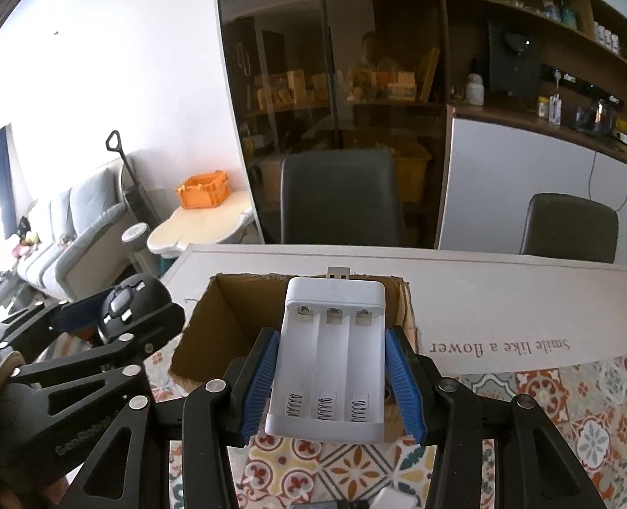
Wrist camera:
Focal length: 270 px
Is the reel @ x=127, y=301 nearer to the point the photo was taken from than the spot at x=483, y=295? Yes.
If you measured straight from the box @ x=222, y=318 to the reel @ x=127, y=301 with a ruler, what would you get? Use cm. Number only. 21.5
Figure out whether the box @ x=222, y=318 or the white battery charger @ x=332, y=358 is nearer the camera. white battery charger
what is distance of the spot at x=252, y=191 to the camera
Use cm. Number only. 122.0
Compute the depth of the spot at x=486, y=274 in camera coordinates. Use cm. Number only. 46.7
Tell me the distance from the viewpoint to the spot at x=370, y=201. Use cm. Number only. 83.4
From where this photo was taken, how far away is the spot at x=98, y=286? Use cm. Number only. 148.0
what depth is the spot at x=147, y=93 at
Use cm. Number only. 132.5
